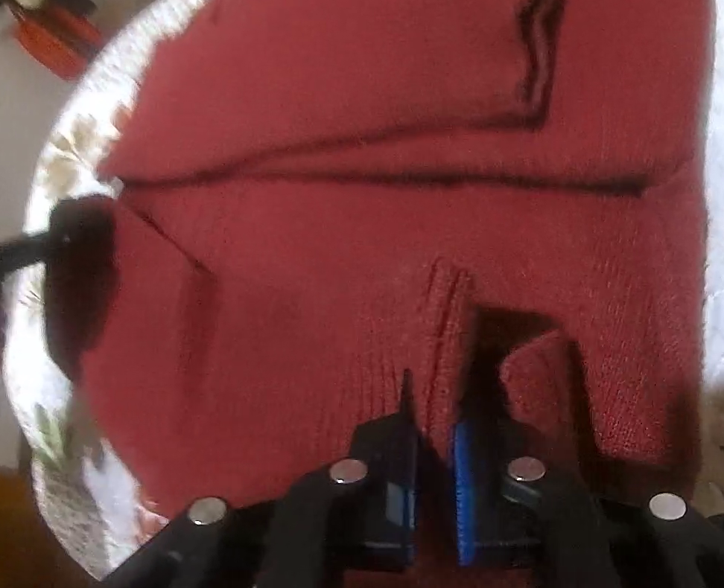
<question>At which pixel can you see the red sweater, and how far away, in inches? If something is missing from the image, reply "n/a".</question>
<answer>434,115, 7.2 inches</answer>
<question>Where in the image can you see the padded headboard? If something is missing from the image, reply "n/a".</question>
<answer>n/a</answer>
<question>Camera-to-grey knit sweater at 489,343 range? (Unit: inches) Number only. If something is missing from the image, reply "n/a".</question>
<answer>n/a</answer>
